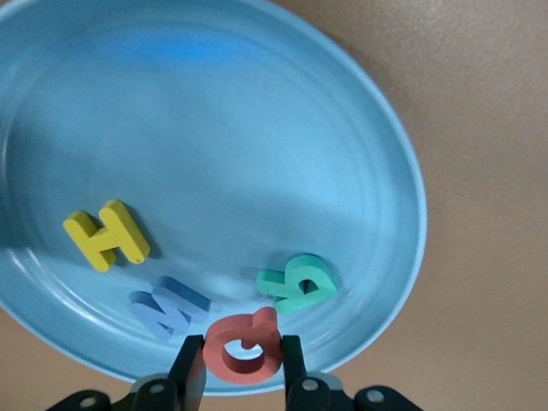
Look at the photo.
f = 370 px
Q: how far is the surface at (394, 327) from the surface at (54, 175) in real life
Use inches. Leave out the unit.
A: 7.2
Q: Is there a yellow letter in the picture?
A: Yes, there is a yellow letter.
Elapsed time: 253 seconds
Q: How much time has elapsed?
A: 253 seconds have elapsed.
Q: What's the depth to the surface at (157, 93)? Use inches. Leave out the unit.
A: 5.6
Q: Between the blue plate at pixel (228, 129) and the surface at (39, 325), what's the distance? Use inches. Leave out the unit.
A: 5.5
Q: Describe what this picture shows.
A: A black gripper is at a red letter near the edge of a blue plate that also has yellow, blue and green letters on it, all on a brown surface.
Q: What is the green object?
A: A letter R
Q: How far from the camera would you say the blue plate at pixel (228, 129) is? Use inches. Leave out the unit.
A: 5.8
